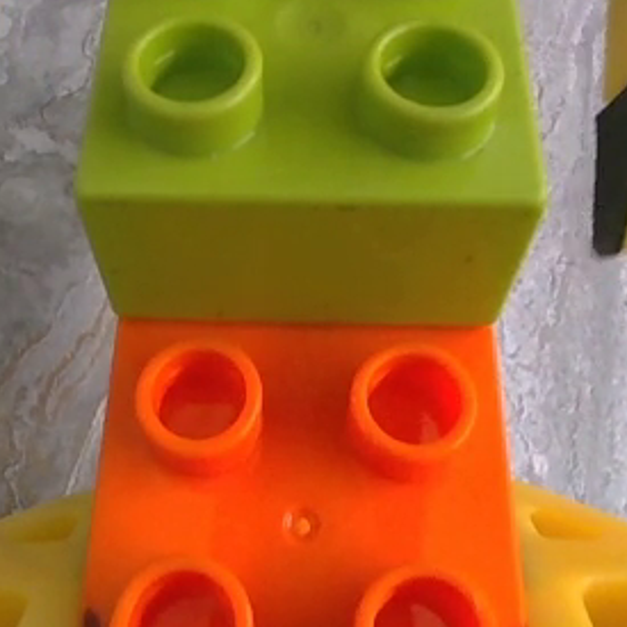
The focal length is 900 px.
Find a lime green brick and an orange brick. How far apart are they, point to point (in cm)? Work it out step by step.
Lime green brick: pixel (311, 144), depth ≈ 6.3 cm
Orange brick: pixel (306, 573), depth ≈ 6.3 cm
Offset in the image plane ≈ 3.0 cm
Depth offset = 6.3 - 6.3 = 0.0 cm
Total distance = √(offset in the image plane² + depth offset²) = √(3.0² + 0.0²) = 3.0 cm
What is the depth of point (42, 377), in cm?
16.7
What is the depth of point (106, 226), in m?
0.064
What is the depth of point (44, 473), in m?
0.159
